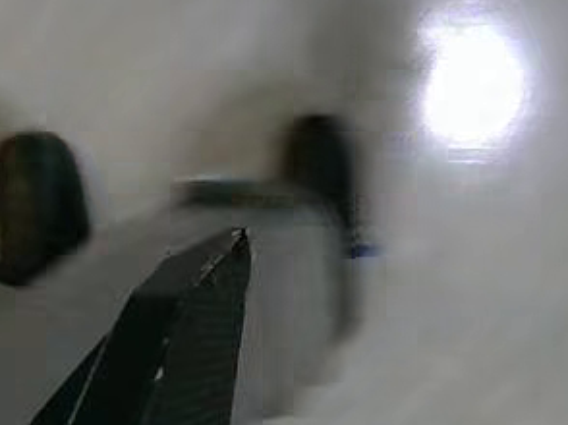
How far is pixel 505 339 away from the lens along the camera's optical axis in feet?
2.049

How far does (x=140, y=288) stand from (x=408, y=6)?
0.523m

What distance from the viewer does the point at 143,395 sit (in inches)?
3.19

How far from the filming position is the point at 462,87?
588mm

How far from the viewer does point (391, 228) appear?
62.2 centimetres

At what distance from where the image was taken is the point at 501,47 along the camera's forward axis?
575 millimetres

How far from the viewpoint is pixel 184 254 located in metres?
0.110

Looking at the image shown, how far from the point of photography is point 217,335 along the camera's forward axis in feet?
0.329

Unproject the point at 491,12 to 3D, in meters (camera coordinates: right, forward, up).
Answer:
(0.156, 0.570, 0.152)

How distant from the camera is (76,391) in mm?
84

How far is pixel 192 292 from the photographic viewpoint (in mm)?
92

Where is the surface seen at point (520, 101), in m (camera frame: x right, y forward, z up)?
(0.182, 0.582, 0.085)

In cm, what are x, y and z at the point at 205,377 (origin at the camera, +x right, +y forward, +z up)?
(-0.9, 9.6, -1.9)
